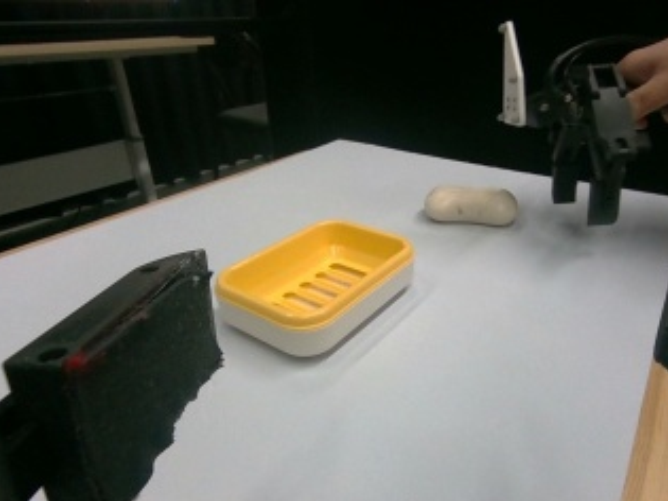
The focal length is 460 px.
Range to the cream soap bar located at [471, 206]?
(A) 5.2 cm (B) 10.8 cm (C) 45.9 cm (D) 22.2 cm
Answer: C
What is the depth value of the soap dish located at [314, 279]?
(A) 35.5 cm (B) 87.1 cm (C) 55.6 cm
Answer: A
Okay, and how long is the cream soap bar located at [471, 206]?
(A) 9.3 cm (B) 19.7 cm (C) 42.0 cm
Answer: A
How wide does the soap dish located at [314, 279] measure?
(A) 8.9 cm (B) 5.8 cm (C) 13.5 cm (D) 20.5 cm
Answer: C
Hey, how wide's the cream soap bar located at [471, 206]?
(A) 2.5 cm (B) 5.3 cm (C) 7.7 cm (D) 3.6 cm
Answer: D
